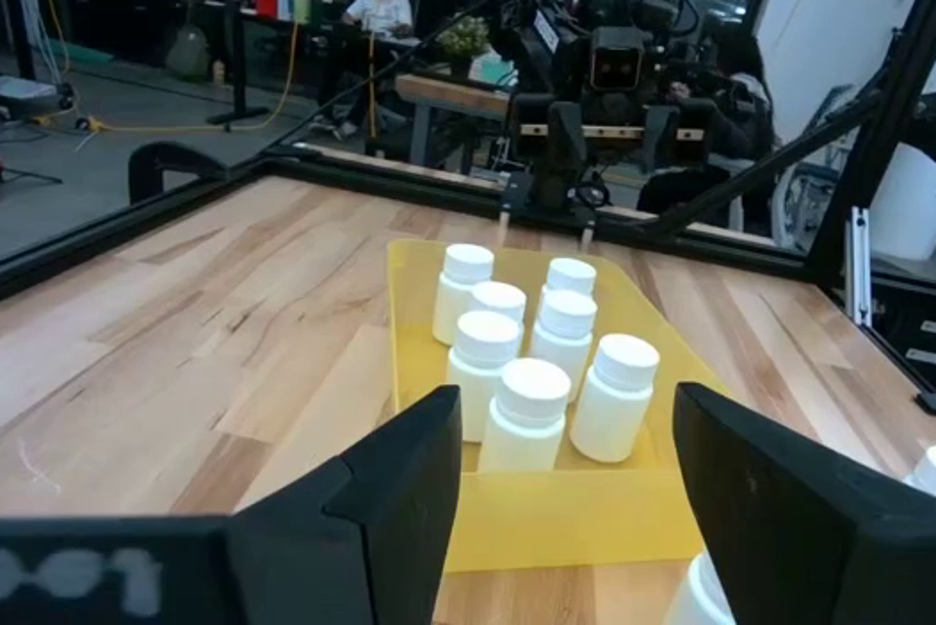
Q1. How far should you strafe to line up with the bottle at x=618, y=376 (millimetres)?
A1. right 43

Q2. Which way and how far, on each of its three axes, should the hand travel to reach the yellow basket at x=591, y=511 (millimetres)?
A2. right 20, down 117, forward 115

Q3. Would the bottle at x=618, y=376 remain out ahead of the end effector after it moves 100 mm forward? Return a boolean.
A3. true

